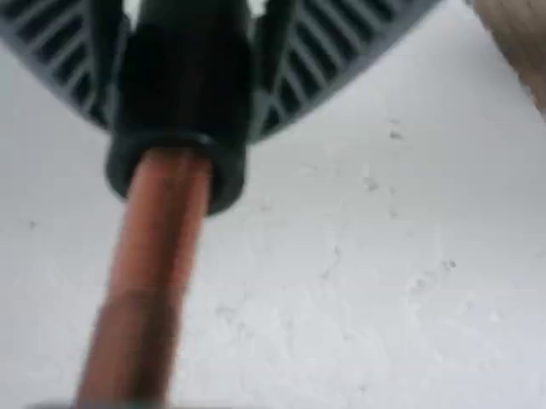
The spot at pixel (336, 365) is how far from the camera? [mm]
Roughly 202 millimetres.
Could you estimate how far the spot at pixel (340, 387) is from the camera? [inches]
Roughly 8 inches.
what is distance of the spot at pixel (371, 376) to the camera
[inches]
Roughly 8 inches.
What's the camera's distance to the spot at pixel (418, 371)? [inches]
Roughly 8 inches.
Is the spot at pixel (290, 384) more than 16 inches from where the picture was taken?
No.
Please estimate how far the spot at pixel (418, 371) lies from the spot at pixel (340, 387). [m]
Roughly 0.04 metres.
